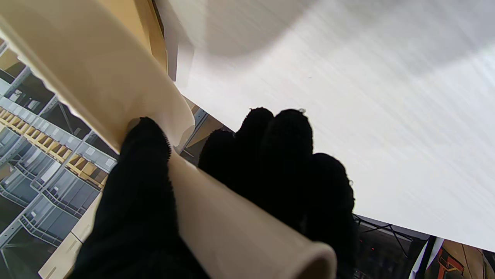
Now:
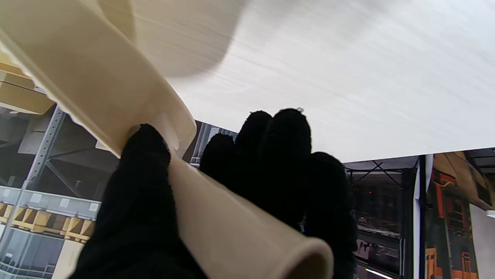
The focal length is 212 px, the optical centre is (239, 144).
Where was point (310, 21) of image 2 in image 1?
[361, 108]
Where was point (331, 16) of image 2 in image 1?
[377, 111]
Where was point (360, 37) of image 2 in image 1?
[393, 129]
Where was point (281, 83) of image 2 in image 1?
[323, 131]
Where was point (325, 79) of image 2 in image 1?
[358, 142]
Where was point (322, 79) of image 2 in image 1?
[356, 142]
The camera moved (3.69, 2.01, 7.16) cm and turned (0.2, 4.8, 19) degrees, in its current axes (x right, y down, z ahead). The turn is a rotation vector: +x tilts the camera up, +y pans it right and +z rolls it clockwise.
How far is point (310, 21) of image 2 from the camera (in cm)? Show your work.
In image 1: (361, 108)
Lens distortion: small
With the camera's turn undone = (361, 108) rotated by (-0.2, -4.8, -19) degrees = (321, 77)
Disparity in y = 77 - 21 = 56 px
Pixels from centre = 77 - 144 = -67 px
Depth = (focal length * move down - pixels from centre * move ahead) / disparity = (212 * 2.01 - (-67) * 7.16) / 56 = (426.12 - (-479.72)) / 56 = 905.84 / 56 = 16.2 cm
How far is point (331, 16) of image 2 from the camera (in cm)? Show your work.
In image 1: (377, 111)
Lens distortion: small
With the camera's turn undone = (377, 111) rotated by (-0.2, -4.8, -19) degrees = (336, 75)
Disparity in y = 75 - 16 = 59 px
Pixels from centre = 75 - 144 = -69 px
Depth = (focal length * move down - pixels from centre * move ahead) / disparity = (212 * 2.01 - (-69) * 7.16) / 59 = (426.12 - (-494.04)) / 59 = 920.16 / 59 = 15.6 cm
